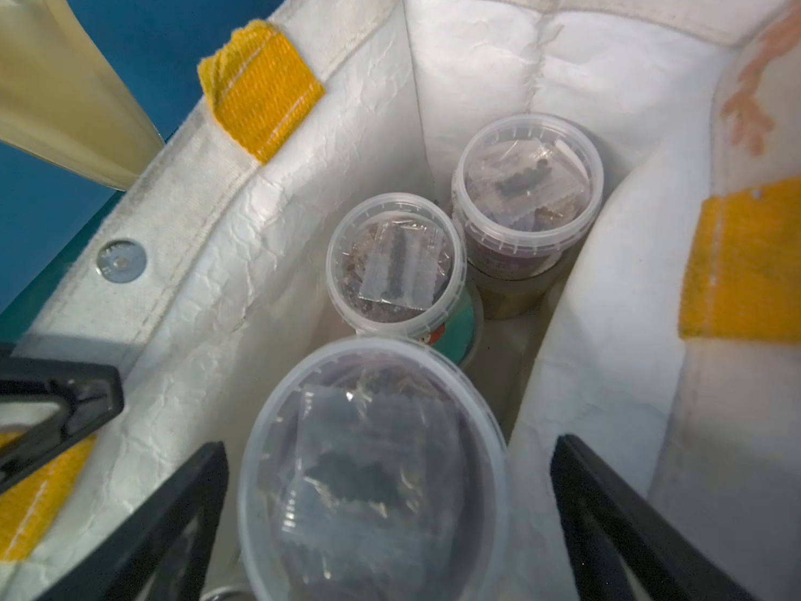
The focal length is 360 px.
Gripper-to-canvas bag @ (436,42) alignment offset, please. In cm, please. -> right: 2.4cm / up: 9.9cm
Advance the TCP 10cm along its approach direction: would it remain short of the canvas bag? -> yep
